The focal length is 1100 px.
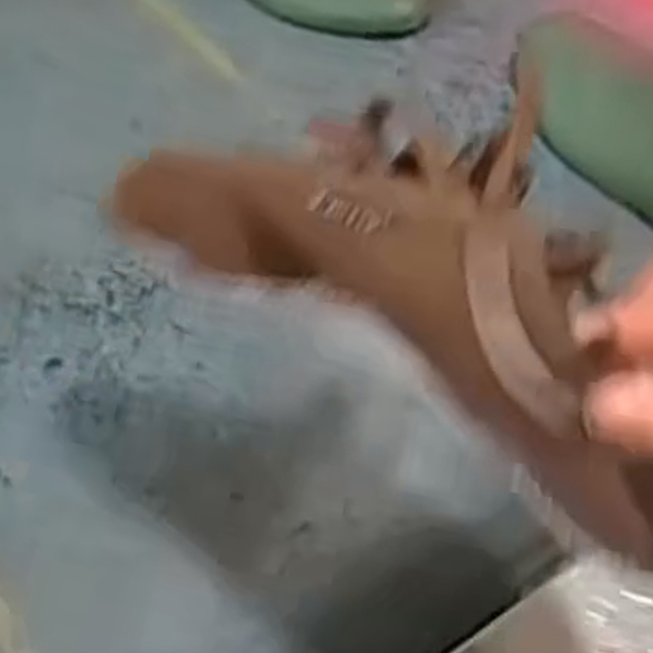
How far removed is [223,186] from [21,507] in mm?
293

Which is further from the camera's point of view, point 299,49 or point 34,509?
point 299,49

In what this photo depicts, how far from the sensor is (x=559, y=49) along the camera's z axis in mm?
718

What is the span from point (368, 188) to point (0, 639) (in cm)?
33.0

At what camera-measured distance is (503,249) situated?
307 mm

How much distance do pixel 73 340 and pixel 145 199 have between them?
27.1cm

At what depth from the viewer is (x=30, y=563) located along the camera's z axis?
55.6 cm

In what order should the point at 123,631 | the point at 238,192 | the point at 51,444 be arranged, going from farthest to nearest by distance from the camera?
the point at 51,444
the point at 123,631
the point at 238,192

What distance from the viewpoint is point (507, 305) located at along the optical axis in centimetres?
30.0

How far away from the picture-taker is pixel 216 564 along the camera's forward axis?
0.553 metres

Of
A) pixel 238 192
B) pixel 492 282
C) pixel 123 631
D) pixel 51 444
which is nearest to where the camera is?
pixel 492 282

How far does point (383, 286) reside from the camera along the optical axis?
0.320 meters

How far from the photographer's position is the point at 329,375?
0.610m

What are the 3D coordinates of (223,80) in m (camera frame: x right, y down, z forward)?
(-0.072, -0.171, 0.767)

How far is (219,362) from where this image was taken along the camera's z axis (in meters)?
0.625

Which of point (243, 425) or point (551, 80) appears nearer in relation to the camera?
point (243, 425)

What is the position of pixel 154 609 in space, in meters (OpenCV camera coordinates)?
(-0.085, 0.141, 0.540)

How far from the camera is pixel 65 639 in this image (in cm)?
53.2

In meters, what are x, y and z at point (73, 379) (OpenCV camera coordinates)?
(-0.144, 0.030, 0.619)

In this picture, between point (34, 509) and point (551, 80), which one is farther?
point (551, 80)

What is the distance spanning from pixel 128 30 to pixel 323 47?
0.471ft

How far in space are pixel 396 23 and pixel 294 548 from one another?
0.405m

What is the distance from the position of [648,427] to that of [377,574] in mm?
284
